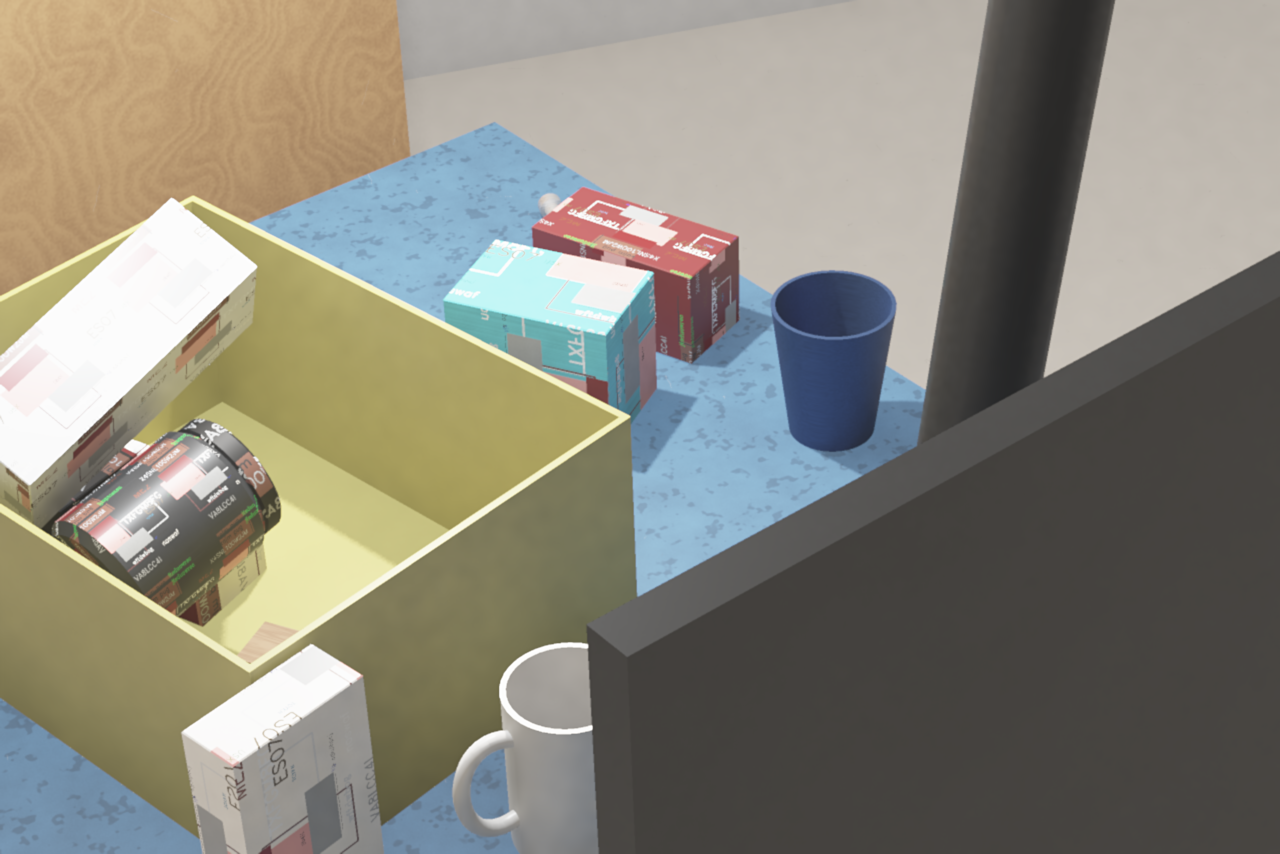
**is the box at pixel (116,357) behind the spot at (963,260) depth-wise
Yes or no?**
Yes.

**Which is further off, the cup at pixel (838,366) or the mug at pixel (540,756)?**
The cup.

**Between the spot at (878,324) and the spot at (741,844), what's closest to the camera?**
The spot at (741,844).

